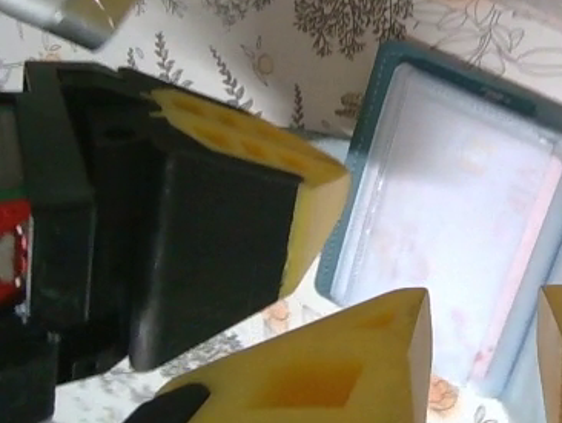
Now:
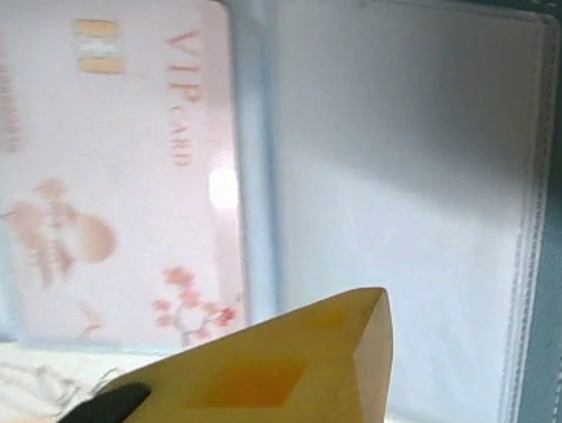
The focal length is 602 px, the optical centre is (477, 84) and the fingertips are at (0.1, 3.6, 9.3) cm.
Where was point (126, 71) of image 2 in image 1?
[484, 177]
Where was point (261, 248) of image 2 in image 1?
[519, 322]
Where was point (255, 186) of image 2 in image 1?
[532, 279]
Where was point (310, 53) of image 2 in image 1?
out of view
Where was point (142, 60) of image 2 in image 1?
[496, 174]
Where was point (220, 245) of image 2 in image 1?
[493, 308]
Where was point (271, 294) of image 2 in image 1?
[511, 356]
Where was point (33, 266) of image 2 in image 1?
[374, 269]
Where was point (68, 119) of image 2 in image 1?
[436, 190]
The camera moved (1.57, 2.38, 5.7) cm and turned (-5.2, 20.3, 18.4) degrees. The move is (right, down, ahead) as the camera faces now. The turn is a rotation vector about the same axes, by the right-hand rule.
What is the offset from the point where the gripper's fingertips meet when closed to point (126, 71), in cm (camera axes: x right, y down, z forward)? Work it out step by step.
In image 1: (484, 177)
Lens distortion: small
With the camera's turn undone = (484, 177) rotated by (5.2, -20.3, -18.4) degrees = (289, 153)
Disparity in x = 289 - 126 = 163 px
Pixels from centre = 289 - 477 = -188 px
Depth = (focal length * move right - pixels from centre * move ahead) / disparity = (602 * 1.57 - (-188) * 5.7) / 163 = (945.14 - (-1071.6)) / 163 = 2016.74 / 163 = 12.4 cm
Right of the camera = (x - centre x) * depth / focal length = (126 - 477) * 12.4 / 602 = -7.2 cm
Down from the camera = (y - centre y) * depth / focal length = (71 - 84) * 12.4 / 602 = -0.3 cm
From the fingertips = (right, down, depth) - fingertips = (-7.2, -0.3, 12.4) - (0.1, 3.6, 9.3) = (-7.3, -3.9, 3.1) cm
Between the fingers? no
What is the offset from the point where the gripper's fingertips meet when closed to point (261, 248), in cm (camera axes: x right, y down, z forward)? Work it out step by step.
In image 1: (519, 322)
Lens distortion: small
With the camera's turn undone = (519, 322) rotated by (5.2, -20.3, -18.4) degrees = (372, 274)
Disparity in x = 372 - 261 = 111 px
Pixels from centre = 372 - 477 = -105 px
Depth = (focal length * move right - pixels from centre * move ahead) / disparity = (602 * 1.57 - (-105) * 5.7) / 111 = (945.14 - (-598.5)) / 111 = 1543.64 / 111 = 13.9 cm
Right of the camera = (x - centre x) * depth / focal length = (261 - 477) * 13.9 / 602 = -5.0 cm
Down from the camera = (y - centre y) * depth / focal length = (248 - 84) * 13.9 / 602 = 3.8 cm
From the fingertips = (right, down, depth) - fingertips = (-5.0, 3.8, 13.9) - (0.1, 3.6, 9.3) = (-5.1, 0.2, 4.6) cm
Between the fingers? no
